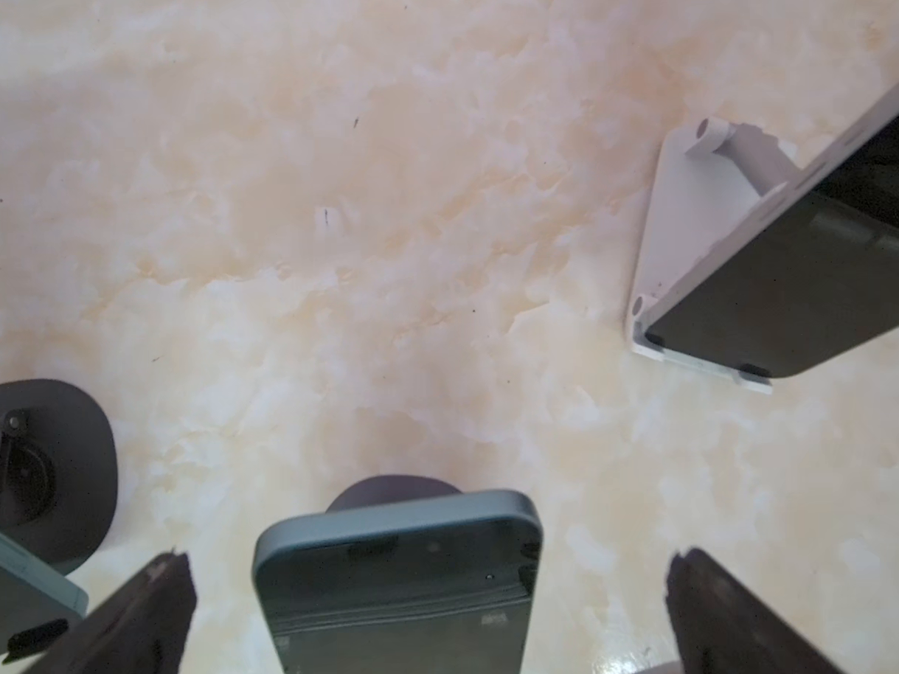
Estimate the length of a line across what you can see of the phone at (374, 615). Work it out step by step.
True span: about 6.7 cm
Edges: (265, 615), (529, 615)
Span in the image = 529 - 265 = 264 px
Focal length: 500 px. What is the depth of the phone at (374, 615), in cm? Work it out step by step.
Distance = focal length * true span / span in the image = 500 * 6.7 / 264 = 12.7 cm
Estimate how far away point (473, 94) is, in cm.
25.4
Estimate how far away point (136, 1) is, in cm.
25.1
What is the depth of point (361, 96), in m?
0.251
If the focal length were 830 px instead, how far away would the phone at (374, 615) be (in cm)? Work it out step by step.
Distance = focal length * true span / span in the image = 830 * 6.7 / 264 = 21.1 cm
